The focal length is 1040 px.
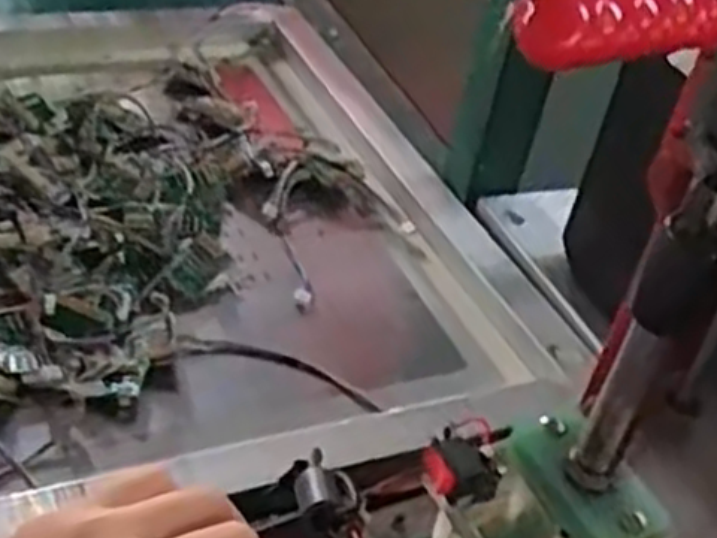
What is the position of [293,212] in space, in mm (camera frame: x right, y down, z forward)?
(-43, -36, 697)

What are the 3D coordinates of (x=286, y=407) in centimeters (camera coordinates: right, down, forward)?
(-3.9, 7.4, 55.4)

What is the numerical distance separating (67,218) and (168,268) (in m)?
0.07

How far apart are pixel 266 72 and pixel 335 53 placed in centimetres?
7.4

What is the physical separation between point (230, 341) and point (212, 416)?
0.06 m

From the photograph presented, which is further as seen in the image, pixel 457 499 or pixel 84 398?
pixel 84 398

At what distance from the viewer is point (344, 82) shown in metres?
0.89

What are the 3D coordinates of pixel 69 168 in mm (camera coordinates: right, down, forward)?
(-184, -63, 674)

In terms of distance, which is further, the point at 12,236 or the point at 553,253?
the point at 553,253

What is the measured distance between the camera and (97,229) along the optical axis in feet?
2.04

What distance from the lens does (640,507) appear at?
1.153 ft

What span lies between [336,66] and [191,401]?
1.390 ft

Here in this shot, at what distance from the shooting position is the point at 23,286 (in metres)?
0.56

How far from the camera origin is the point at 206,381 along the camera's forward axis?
0.57 meters

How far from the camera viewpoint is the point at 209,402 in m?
0.55

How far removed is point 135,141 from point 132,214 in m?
0.10

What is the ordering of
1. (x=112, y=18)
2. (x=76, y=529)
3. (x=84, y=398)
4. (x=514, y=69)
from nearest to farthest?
(x=76, y=529), (x=84, y=398), (x=514, y=69), (x=112, y=18)

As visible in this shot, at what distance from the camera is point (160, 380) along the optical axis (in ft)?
1.83

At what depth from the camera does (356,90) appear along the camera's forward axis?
34.68 inches

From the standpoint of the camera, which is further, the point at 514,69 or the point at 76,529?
the point at 514,69

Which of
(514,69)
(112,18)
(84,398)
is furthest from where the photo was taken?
(112,18)

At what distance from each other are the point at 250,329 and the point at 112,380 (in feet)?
0.30

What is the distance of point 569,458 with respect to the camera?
359 mm
